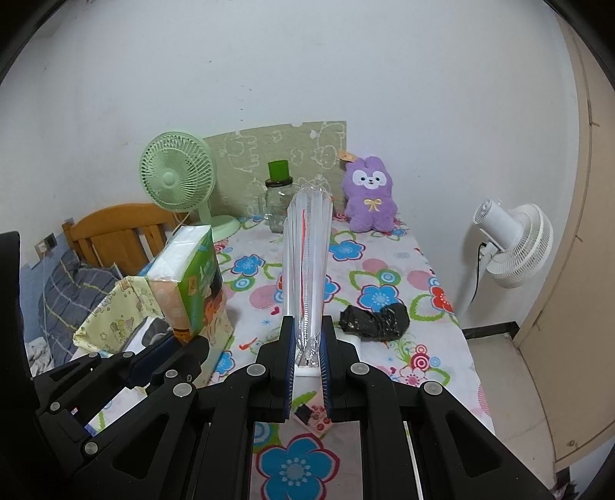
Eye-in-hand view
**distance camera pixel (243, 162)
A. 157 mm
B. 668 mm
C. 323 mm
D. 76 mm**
B

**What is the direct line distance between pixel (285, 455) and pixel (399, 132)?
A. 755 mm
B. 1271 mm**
A

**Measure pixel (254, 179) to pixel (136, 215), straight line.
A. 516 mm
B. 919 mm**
A

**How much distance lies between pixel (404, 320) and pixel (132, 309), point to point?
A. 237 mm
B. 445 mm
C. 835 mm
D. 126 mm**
B

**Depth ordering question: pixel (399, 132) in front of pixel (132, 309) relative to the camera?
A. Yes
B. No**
B

